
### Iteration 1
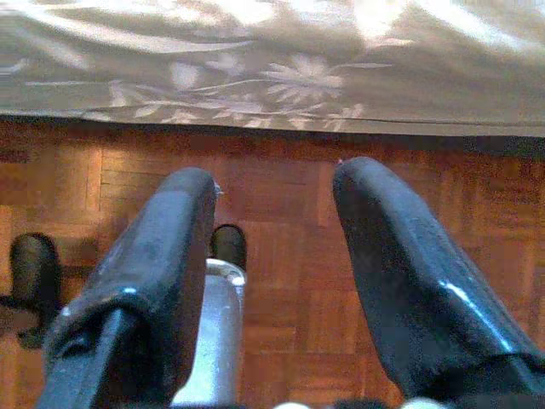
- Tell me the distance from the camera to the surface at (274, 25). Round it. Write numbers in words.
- Eleven inches.
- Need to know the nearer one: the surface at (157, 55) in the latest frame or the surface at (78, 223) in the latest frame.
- The surface at (157, 55) in the latest frame.
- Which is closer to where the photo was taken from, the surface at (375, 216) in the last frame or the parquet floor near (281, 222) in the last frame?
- The surface at (375, 216) in the last frame.

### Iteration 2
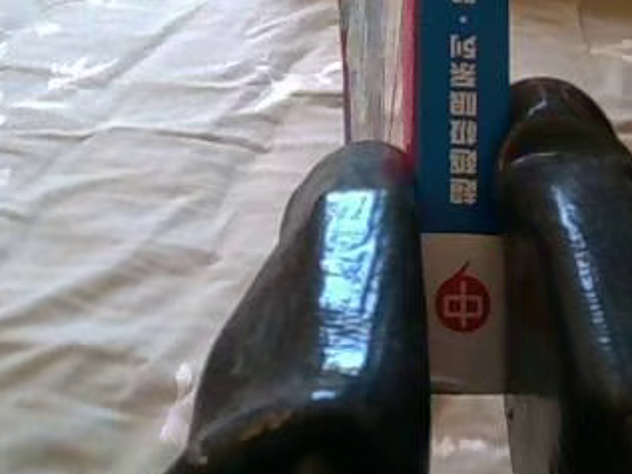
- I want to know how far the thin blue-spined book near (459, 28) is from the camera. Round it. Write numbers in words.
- Three inches.
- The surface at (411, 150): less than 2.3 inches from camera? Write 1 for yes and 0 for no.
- 0
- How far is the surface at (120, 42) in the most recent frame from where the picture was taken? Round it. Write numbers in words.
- Thirty-two inches.
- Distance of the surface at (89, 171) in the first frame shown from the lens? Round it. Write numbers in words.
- Twenty-five inches.

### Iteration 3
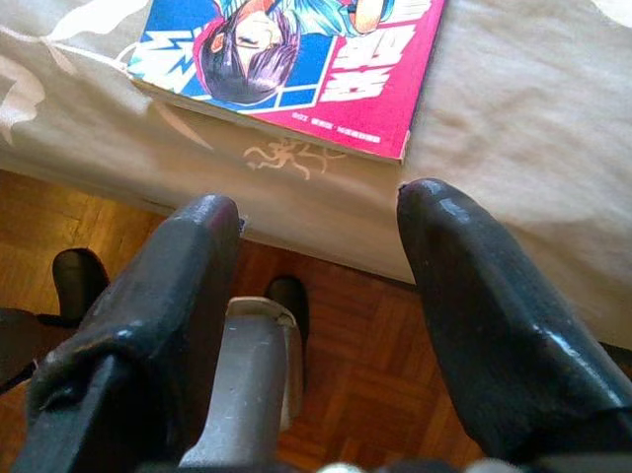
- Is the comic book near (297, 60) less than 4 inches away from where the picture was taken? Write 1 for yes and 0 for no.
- 0
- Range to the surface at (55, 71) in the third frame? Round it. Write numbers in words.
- Nine inches.
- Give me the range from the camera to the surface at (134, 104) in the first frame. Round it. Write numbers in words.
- Seventeen inches.

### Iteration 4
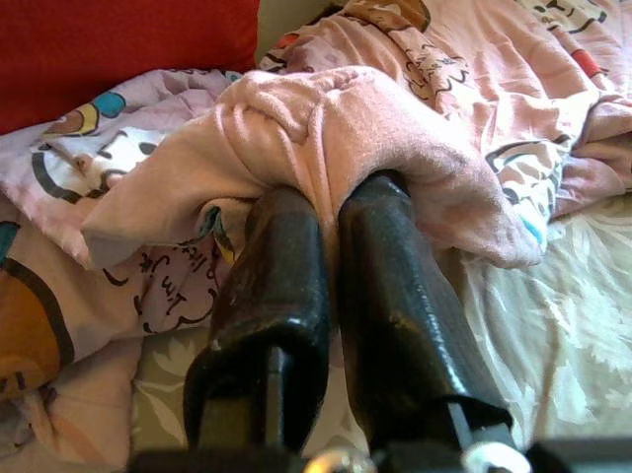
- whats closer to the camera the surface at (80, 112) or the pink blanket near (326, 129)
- The pink blanket near (326, 129).
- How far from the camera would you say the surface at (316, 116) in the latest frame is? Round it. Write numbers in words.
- Three inches.
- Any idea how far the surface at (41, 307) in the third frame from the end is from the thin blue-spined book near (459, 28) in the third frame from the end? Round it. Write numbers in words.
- Twenty inches.
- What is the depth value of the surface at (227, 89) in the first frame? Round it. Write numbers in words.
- Fifteen inches.
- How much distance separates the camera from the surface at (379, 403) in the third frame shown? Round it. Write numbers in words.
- Twenty-seven inches.
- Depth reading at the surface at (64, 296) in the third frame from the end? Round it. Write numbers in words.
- Twenty-two inches.
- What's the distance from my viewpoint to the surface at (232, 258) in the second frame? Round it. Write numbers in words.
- Twenty-two inches.
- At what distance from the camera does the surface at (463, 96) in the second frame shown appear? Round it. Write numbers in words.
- Three inches.
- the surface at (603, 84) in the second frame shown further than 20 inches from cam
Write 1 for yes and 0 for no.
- 1
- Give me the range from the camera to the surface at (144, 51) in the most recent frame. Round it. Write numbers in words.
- Nineteen inches.
